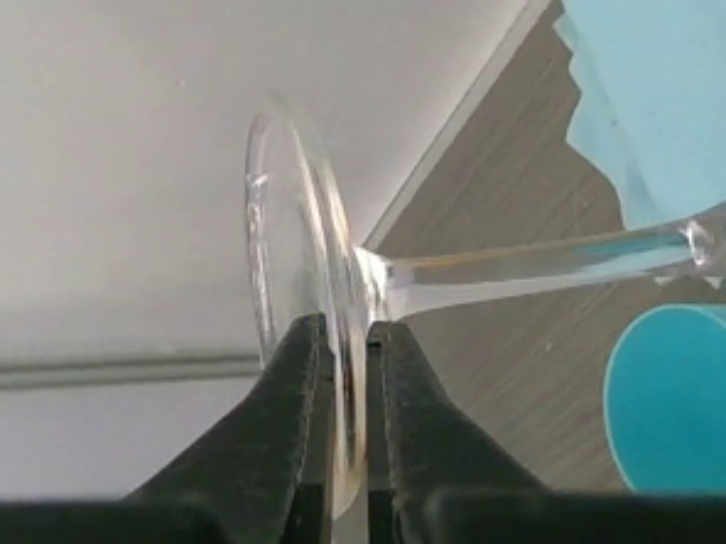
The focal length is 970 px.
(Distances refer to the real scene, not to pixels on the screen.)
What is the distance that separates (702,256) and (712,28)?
348 millimetres

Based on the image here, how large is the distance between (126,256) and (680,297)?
56.0 cm

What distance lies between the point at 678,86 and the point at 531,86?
0.741ft

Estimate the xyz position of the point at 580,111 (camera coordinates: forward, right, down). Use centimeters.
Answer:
(63.5, 14.4, -10.7)

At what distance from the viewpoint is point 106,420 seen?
3.641ft

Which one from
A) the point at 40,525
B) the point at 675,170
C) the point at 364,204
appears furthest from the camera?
the point at 364,204

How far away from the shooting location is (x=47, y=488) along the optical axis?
3.446ft

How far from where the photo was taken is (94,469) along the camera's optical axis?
1.078m

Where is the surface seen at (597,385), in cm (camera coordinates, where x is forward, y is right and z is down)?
(65.8, 15.9, 7.7)

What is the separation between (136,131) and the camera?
2.581ft

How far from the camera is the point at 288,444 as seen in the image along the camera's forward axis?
95 mm

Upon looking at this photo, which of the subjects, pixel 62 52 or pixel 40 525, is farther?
pixel 62 52

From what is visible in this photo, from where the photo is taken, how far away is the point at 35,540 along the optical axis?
0.111 ft

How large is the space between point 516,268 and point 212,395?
40.92 inches

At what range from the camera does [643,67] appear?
527 millimetres

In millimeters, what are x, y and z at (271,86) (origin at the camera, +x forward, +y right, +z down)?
(776, -74, -150)

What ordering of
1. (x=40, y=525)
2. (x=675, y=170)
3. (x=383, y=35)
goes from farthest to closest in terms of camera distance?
(x=383, y=35) → (x=675, y=170) → (x=40, y=525)

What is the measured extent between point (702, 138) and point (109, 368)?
80.8 cm

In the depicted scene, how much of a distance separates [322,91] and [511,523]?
777 mm

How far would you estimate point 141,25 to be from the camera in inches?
26.98

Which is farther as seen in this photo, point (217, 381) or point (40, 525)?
point (217, 381)

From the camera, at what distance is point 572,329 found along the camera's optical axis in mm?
680

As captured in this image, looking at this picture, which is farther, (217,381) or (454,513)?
(217,381)
